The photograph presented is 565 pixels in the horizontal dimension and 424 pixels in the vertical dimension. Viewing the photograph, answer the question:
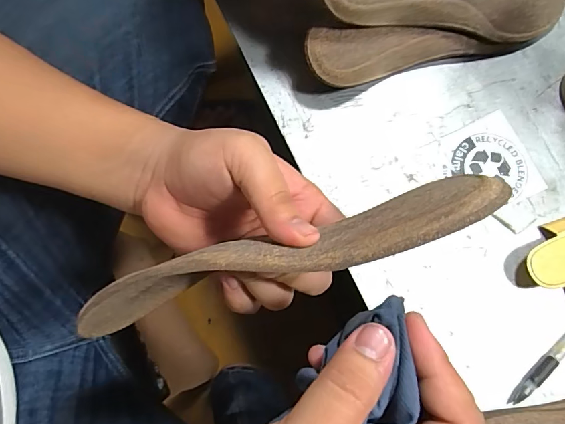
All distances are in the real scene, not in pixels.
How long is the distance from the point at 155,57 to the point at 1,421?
308 mm

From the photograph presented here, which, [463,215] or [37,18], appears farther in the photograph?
[37,18]

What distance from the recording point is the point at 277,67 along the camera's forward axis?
0.414 metres

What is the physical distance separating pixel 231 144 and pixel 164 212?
2.71 inches

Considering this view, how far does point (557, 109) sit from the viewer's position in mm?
400

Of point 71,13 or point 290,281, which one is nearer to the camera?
point 290,281

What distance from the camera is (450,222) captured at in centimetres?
19.1

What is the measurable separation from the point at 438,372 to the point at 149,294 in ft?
0.611

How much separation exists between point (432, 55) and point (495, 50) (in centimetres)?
6.5

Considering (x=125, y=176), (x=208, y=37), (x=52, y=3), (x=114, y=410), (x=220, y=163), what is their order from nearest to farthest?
(x=220, y=163)
(x=125, y=176)
(x=52, y=3)
(x=114, y=410)
(x=208, y=37)

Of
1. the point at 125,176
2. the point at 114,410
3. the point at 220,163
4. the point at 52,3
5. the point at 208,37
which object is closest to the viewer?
the point at 220,163

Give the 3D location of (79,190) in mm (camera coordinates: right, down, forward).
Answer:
(-141, -15, 297)

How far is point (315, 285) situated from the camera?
25.4 cm

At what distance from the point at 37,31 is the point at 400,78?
12.38 inches

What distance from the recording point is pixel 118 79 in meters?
0.368

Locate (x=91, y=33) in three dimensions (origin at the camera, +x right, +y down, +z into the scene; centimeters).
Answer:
(-15.4, -14.4, 34.6)

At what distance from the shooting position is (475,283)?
36.6 cm

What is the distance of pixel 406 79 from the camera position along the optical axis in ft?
1.336

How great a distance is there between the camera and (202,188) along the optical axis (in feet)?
0.819

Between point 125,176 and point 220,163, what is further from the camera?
point 125,176

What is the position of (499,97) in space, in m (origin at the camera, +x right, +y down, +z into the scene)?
(0.213, -0.111, 0.401)

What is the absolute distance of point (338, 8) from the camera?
1.091 feet

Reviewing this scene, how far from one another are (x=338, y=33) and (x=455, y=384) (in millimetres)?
294
